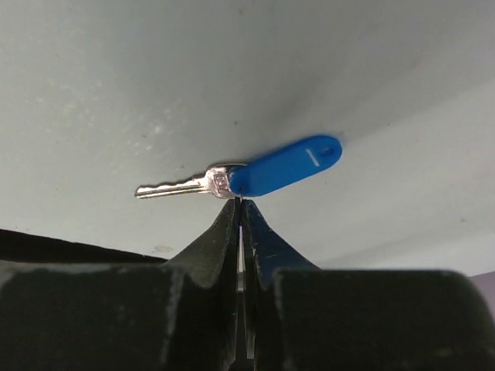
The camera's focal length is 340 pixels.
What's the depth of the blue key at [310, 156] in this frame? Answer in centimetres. Around 13.7 centimetres
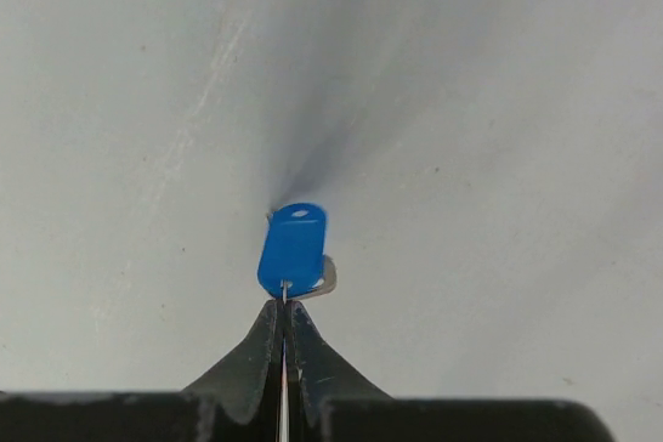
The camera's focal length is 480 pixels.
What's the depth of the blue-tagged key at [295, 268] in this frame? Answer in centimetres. Around 17.3 centimetres
